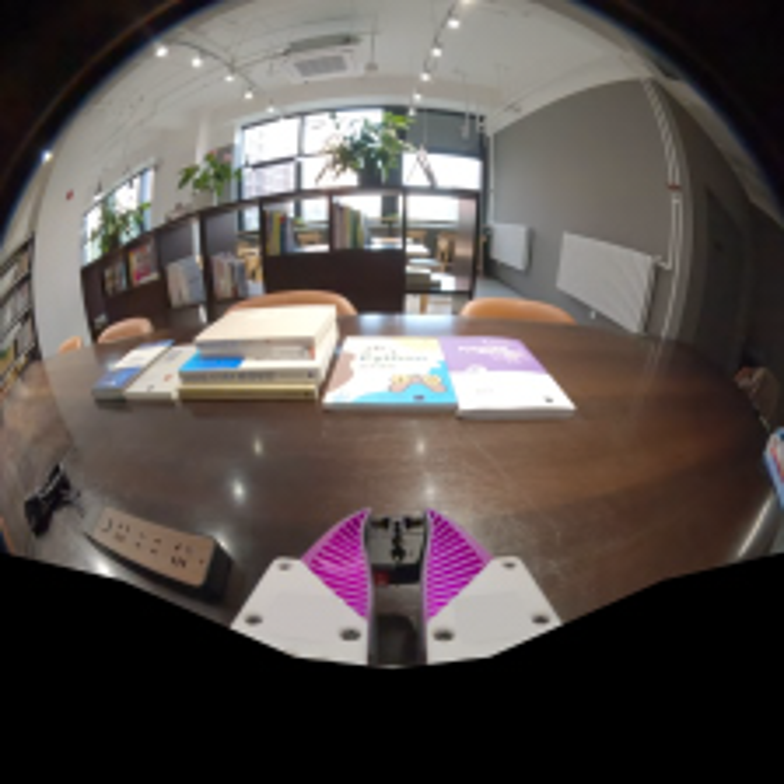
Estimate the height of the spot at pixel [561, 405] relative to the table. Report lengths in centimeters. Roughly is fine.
approximately 2 cm

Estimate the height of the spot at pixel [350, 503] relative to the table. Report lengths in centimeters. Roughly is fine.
approximately 0 cm

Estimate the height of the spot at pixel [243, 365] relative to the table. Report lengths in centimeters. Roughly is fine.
approximately 5 cm

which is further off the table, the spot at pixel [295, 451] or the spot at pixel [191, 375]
the spot at pixel [191, 375]

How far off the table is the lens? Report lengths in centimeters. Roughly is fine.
approximately 26 cm

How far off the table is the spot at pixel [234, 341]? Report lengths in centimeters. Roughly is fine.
approximately 8 cm

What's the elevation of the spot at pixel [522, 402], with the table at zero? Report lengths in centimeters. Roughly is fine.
approximately 2 cm

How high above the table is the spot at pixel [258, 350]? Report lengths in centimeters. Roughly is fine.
approximately 7 cm

